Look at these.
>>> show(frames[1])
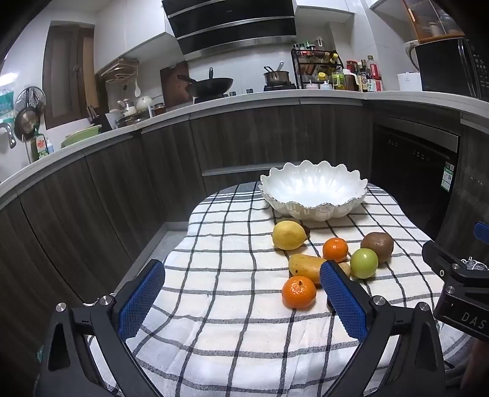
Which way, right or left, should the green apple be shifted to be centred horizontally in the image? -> left
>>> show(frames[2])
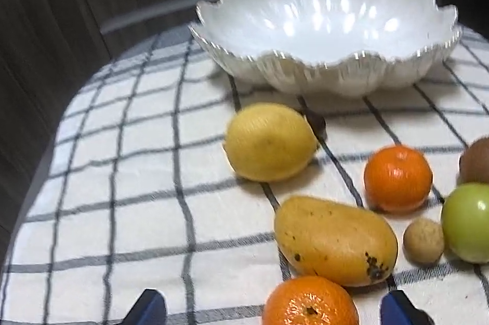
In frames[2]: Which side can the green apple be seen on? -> right
